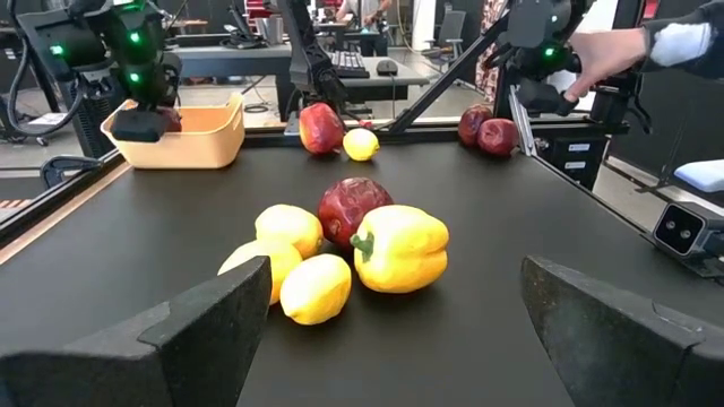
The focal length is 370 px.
Q: How much should the hand move in the plane at right angles to the fingers to point right at the yellow lemon located at x=318, y=283? Round it.
A: left: 5 cm, down: 10 cm
Q: Are the gripper fingertips closer than 9.4 cm to the yellow bell pepper located at x=401, y=239? Yes or no?
A: no
Q: Along the gripper's axis, how far is the yellow lemon located at x=318, y=283 ahead of the jaws? Round it.
A: 15 cm
